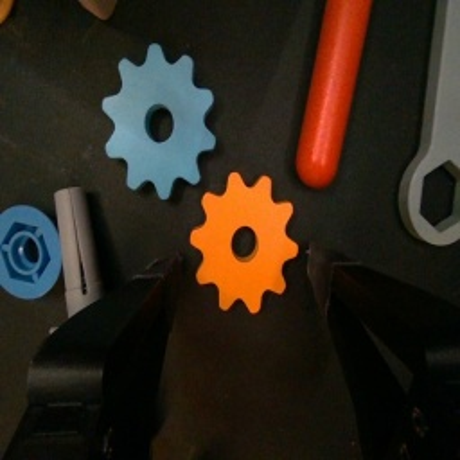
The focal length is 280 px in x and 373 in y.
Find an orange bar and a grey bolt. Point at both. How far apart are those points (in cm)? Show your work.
Orange bar: pixel (336, 90), depth ≈ 12.5 cm
Grey bolt: pixel (72, 243), depth ≈ 13.1 cm
Gap across the image ≈ 13.1 cm
Depth gap = 13.1 - 12.5 = 0.6 cm
Total distance = √(gap across the image² + depth gap²) = √(13.1² + 0.6²) = 13.1 cm
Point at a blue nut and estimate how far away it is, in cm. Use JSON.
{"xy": [26, 248], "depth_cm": 14.0}
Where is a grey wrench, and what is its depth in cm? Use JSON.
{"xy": [433, 189], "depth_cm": 14.7}
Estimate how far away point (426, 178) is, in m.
0.147
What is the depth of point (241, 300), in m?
0.152
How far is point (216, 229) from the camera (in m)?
0.141
